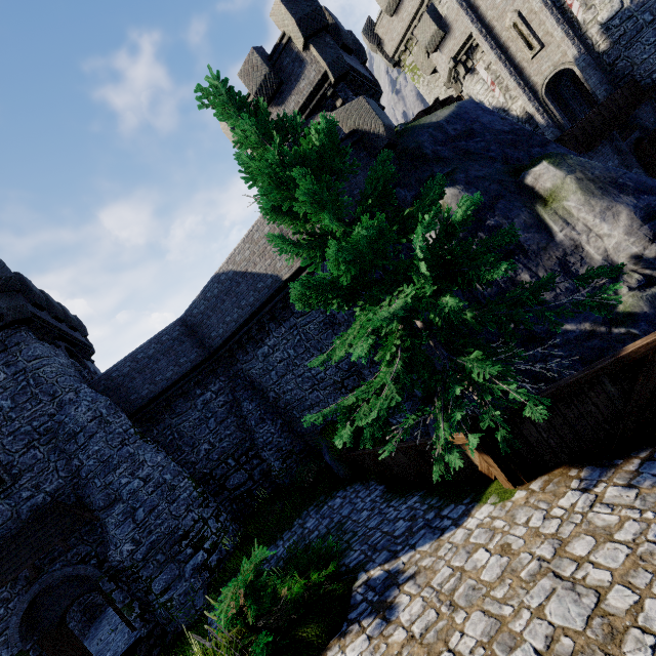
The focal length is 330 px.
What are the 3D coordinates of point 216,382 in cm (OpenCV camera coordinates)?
(-616, 304, 1817)

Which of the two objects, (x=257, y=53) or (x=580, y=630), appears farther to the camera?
(x=257, y=53)

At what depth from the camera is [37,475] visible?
13.7 meters

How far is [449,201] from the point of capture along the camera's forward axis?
10500 millimetres

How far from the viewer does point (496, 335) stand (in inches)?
365

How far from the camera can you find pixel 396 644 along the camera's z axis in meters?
4.15

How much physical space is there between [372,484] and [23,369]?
15603 millimetres

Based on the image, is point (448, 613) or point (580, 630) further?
point (448, 613)

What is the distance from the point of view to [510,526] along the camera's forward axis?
193 inches

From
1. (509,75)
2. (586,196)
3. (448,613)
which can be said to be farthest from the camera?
(509,75)

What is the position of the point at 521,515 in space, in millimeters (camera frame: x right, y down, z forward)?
(2934, 2840, 4980)

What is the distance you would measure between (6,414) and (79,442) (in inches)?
122

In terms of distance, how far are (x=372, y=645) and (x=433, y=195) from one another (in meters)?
7.22

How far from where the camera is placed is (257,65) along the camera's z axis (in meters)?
14.5

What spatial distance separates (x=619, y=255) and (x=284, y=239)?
8738 millimetres

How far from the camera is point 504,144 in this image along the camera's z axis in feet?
38.9

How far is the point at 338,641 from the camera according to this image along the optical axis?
4762 mm

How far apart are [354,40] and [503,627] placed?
76.3ft

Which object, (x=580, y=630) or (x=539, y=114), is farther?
(x=539, y=114)

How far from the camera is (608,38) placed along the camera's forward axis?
1688 centimetres

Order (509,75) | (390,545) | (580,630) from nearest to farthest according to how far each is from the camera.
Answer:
(580,630), (390,545), (509,75)

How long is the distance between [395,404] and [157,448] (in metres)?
14.6

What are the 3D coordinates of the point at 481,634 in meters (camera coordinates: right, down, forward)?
(1.69, 3.39, 3.62)
